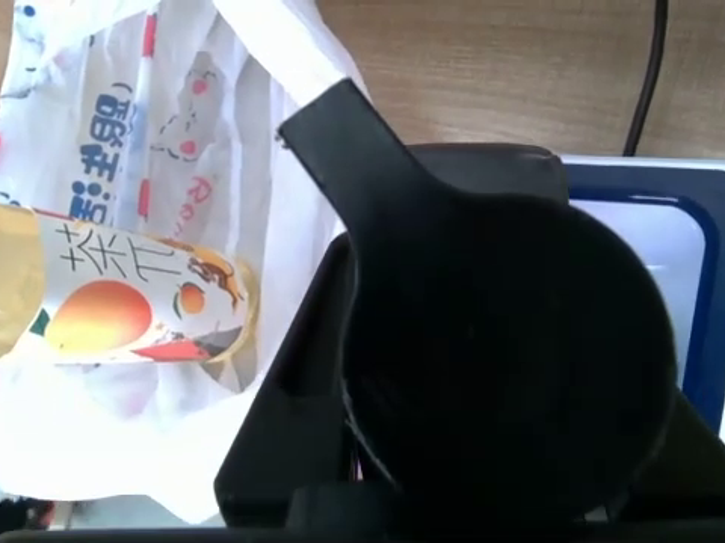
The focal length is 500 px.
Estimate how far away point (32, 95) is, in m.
0.309
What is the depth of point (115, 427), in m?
0.288
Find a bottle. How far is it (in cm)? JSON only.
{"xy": [49, 288], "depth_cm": 20.3}
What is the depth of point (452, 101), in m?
0.272
